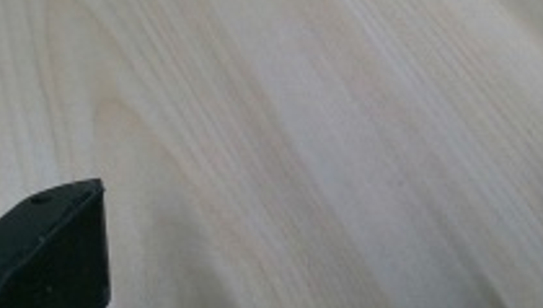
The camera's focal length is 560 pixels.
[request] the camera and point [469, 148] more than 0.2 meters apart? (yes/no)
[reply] no
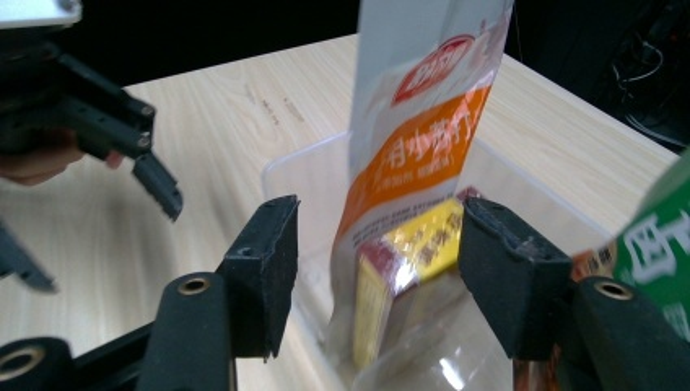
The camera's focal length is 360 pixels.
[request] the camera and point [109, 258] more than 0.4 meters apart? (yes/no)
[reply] no
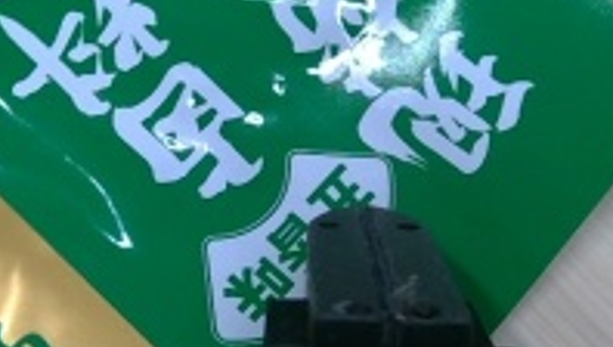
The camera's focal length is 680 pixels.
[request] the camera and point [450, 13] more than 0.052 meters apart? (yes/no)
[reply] yes
